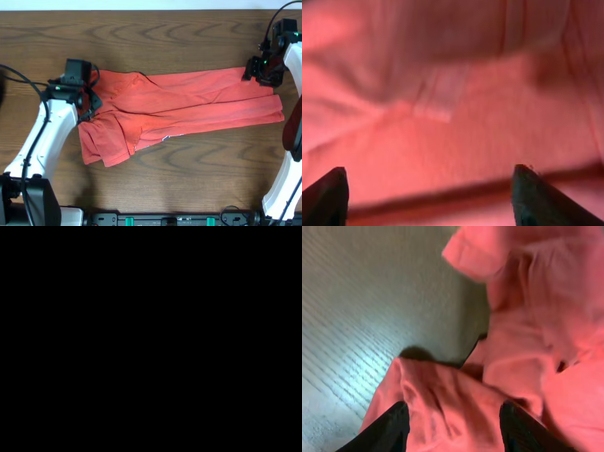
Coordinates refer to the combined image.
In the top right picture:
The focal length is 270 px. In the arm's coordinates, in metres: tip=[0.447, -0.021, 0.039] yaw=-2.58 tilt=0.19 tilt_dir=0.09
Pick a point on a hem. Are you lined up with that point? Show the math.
Hem: at (522, 40)
Where the gripper would land: (444, 125)
Offset right in the image ≈ 0.034 m
Offset up in the image ≈ 0.046 m
Image right, in the arm's axes = (cos(yaw), sin(yaw)) = (cos(-2.58), sin(-2.58)) = (-0.846, -0.533)
Image up, in the arm's axes = (-sin(yaw), cos(yaw)) = (0.533, -0.846)
Move = offset right * image right + offset up * image up = 0.034 * (-0.846, -0.533) + 0.046 * (0.533, -0.846) = (-0.004, -0.057) m
New position = tip + move = (0.447, -0.021) + (-0.004, -0.057) = (0.443, -0.078) m
Distance to move = sqrt((-0.004)^2 + (-0.057)^2) = 0.057 m
Lined up (within 0.02 m)? 0.057 >= 0.02, so no
